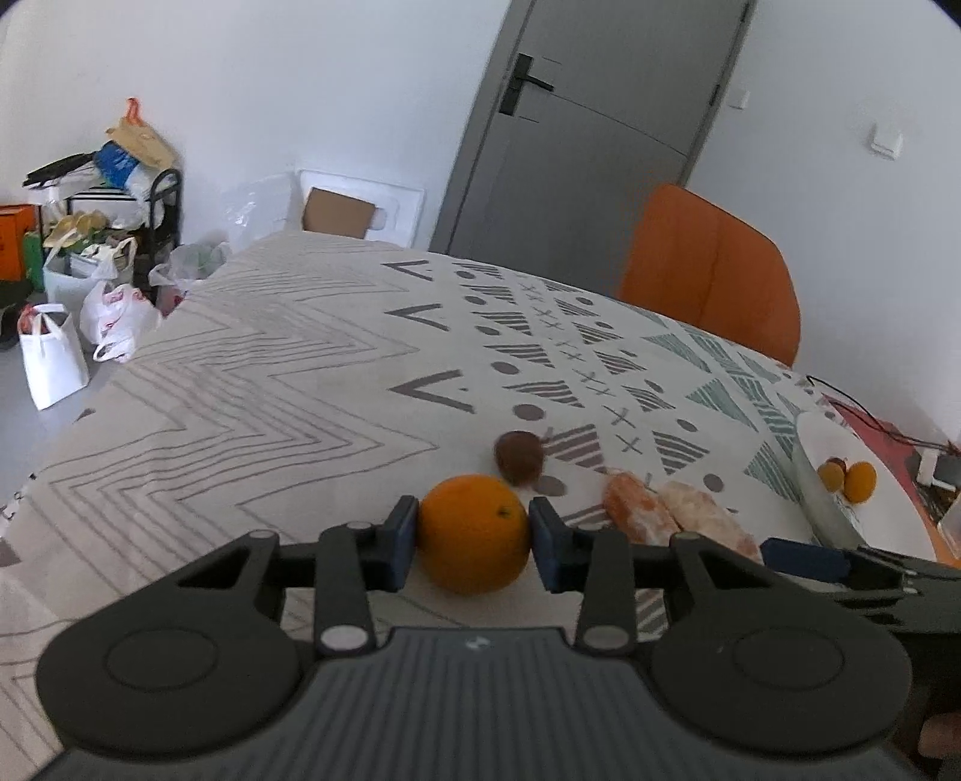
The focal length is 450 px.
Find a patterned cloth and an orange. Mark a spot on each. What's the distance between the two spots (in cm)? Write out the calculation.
Patterned cloth: pixel (328, 378), depth ≈ 22.6 cm
Orange: pixel (472, 524), depth ≈ 12.7 cm
Difference in the image plane ≈ 9.0 cm
Depth difference = 22.6 − 12.7 = 9.9 cm
Straight-line distance = √(difference in the image plane² + depth difference²) = √(9.0² + 9.9²) = 13.4 cm
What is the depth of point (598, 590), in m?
0.074
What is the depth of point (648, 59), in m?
1.188
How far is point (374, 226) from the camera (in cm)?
149.2
